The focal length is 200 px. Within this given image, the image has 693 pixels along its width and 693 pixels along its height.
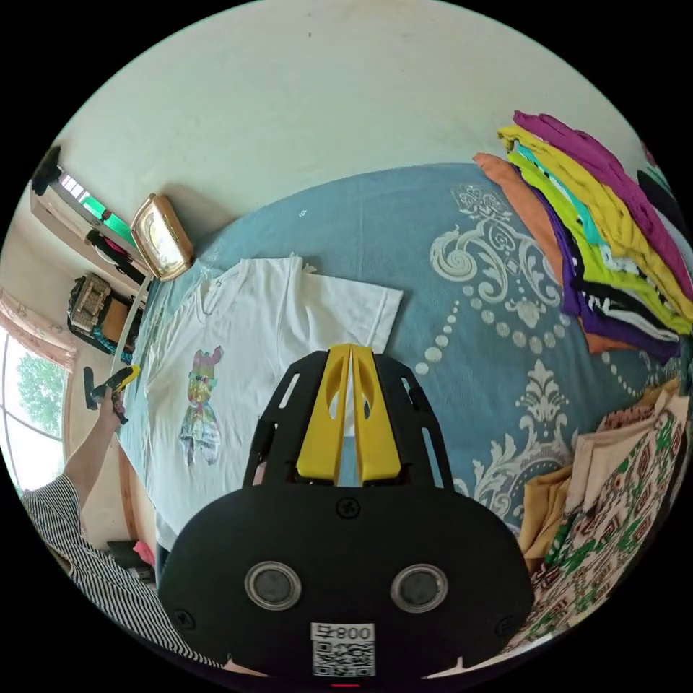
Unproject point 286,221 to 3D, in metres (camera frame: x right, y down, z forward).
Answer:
(-0.161, -0.331, 0.439)

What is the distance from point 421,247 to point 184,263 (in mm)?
876

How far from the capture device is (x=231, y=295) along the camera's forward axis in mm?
418

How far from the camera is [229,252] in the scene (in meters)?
0.505

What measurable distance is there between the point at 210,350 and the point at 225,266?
263mm

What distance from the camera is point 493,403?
18.9 centimetres

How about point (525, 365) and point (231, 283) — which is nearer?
point (525, 365)

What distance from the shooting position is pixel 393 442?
0.221ft

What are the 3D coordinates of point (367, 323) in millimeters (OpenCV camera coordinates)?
(24, -40, 275)

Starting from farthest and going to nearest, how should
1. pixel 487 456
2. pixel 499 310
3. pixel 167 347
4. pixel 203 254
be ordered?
pixel 203 254, pixel 167 347, pixel 499 310, pixel 487 456

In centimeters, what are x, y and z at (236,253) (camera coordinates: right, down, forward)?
(-32.3, -28.3, 48.5)

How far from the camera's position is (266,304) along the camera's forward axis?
0.358 meters

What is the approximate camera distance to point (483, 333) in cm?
21.6

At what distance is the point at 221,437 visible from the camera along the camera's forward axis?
12.03 inches

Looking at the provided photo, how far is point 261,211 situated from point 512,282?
69.3 centimetres

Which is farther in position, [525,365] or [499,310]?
[499,310]

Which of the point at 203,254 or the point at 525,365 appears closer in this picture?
the point at 525,365

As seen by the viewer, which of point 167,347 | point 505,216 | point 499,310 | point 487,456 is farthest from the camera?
point 167,347

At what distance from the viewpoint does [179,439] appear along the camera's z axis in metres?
0.352

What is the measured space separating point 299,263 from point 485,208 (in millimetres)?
366

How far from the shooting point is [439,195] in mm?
304

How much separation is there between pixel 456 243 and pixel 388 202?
0.576 ft
